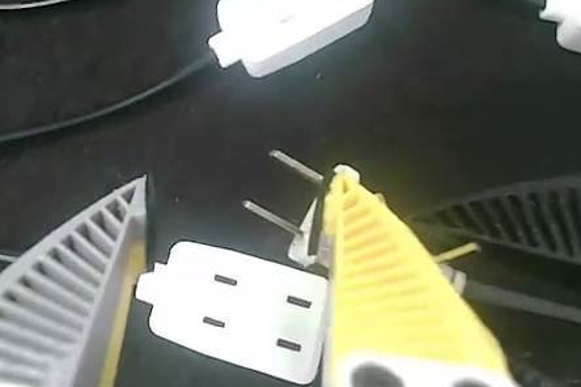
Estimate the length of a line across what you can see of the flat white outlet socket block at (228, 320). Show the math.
Real size ≈ 2.9 cm
Endpoints: (217, 358), (250, 255)
Size in pixels = sqrt((250 - 217)^2 + (358 - 255)^2) = 108 px
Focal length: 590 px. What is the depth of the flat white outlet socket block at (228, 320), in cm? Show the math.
Distance from the camera = focal length * real size / size in pixels = 590 * 2.9 / 108 = 15.8 cm
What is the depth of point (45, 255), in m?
0.095
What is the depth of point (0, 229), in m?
0.193
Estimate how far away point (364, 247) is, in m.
0.097
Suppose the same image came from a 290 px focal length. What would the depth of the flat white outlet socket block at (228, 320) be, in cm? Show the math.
Distance from the camera = focal length * real size / size in pixels = 290 * 2.9 / 108 = 7.8 cm
